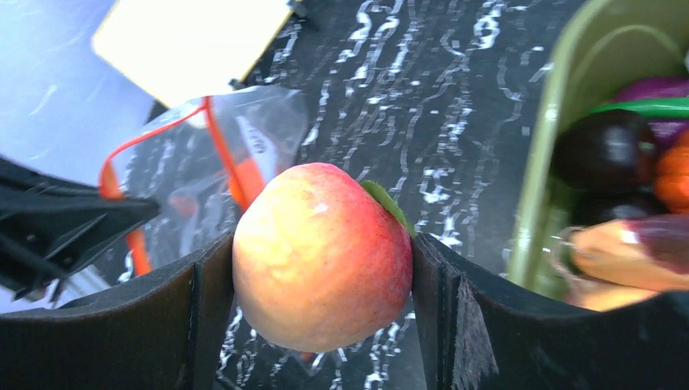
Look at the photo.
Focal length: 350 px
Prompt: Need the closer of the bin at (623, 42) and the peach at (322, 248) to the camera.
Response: The peach is nearer.

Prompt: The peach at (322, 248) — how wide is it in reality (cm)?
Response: Just about 6.3 centimetres.

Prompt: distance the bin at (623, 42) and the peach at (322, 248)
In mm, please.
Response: Somewhere around 270 millimetres.

